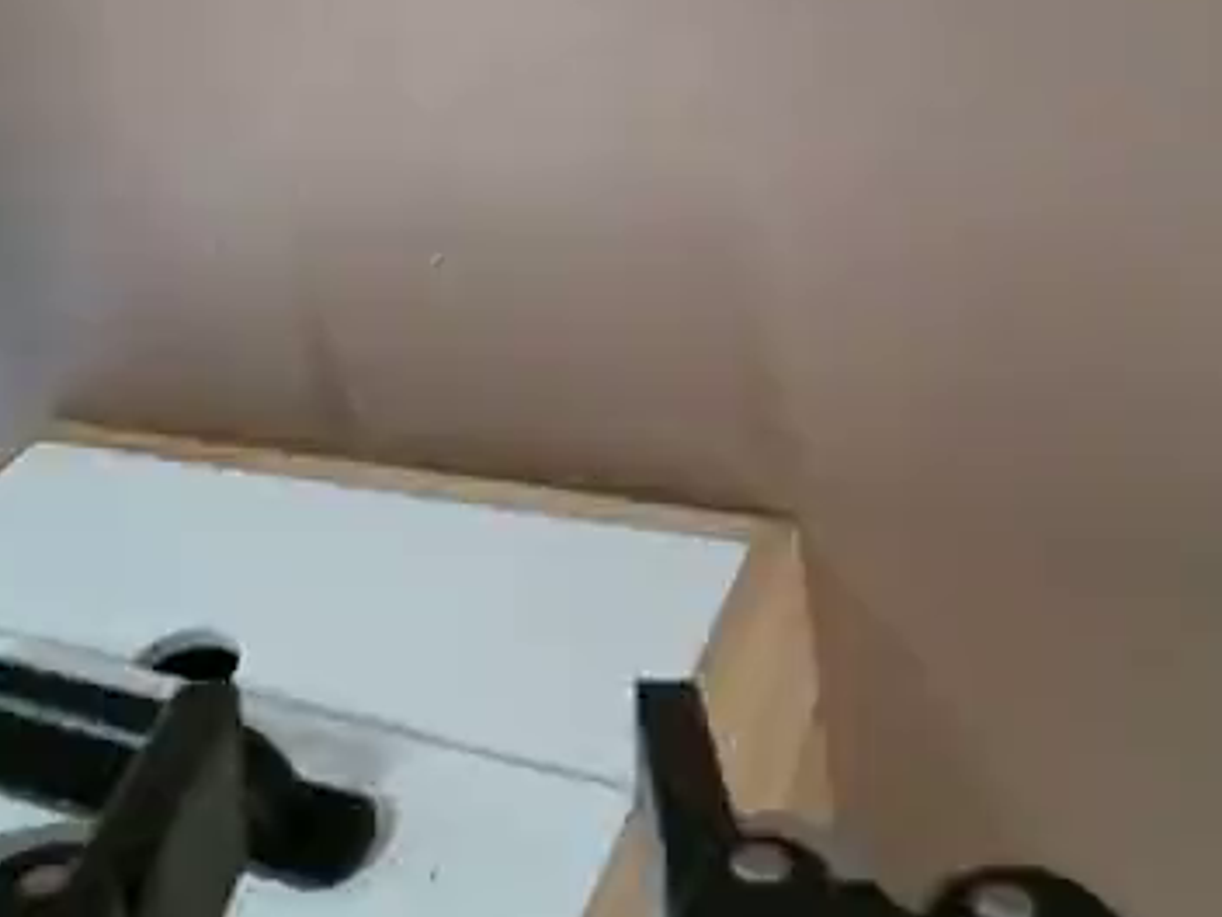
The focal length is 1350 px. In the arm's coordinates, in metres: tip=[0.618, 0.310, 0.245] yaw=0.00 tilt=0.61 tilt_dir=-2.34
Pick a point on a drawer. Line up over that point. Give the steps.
Drawer: pixel (449, 637)
Going straight down, the gripper lands at: (902, 25)
Offset right in the image ≈ -0.097 m
Offset up in the image ≈ -0.190 m
Image right, in the arm's axes = (cos(yaw), sin(yaw)) = (cos(0.00), sin(0.00)) = (1.000, 0.000)
Image up, in the arm's axes = (-sin(yaw), cos(yaw)) = (0.000, 1.000)
Move = offset right · image right + offset up · image up = -0.097 · (1.000, 0.000) + (-0.190) · (0.000, 1.000) = (-0.097, -0.190) m
Target = tip + move = (0.618, 0.310) + (-0.097, -0.190) = (0.521, 0.120) m
Distance to move = √((-0.097)² + (-0.190)²) = 0.213 m
Lined up before moving (within 0.02 m)? 0.213 ≥ 0.02, so no
